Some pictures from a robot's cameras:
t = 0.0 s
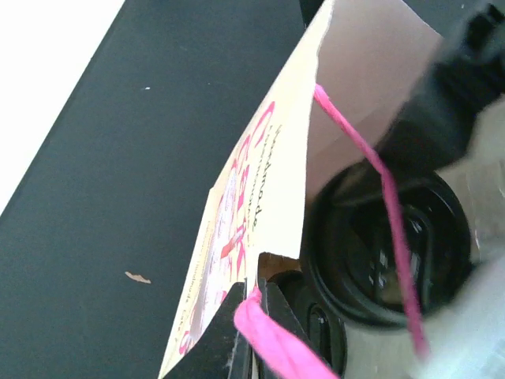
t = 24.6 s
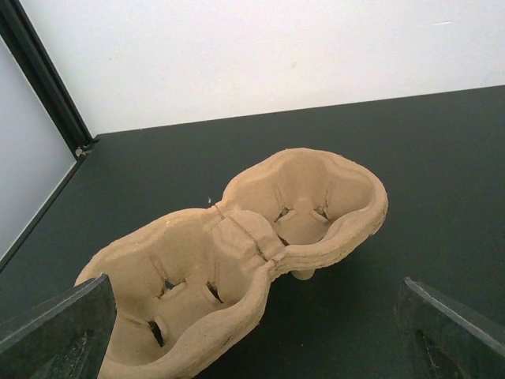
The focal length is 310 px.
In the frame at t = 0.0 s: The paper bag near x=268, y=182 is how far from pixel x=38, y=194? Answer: 51.8 cm or so.
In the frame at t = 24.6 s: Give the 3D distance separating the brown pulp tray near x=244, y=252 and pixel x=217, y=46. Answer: 34.3 cm
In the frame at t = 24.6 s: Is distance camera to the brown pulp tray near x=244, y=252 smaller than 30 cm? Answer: Yes.
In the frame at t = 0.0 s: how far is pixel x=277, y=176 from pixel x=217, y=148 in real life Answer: Looks like 35.6 cm.
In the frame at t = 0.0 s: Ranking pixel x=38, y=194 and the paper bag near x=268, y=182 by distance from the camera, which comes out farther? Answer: Pixel x=38, y=194 lies farther out.
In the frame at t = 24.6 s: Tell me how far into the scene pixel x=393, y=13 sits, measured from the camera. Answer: Its depth is about 40.2 cm.
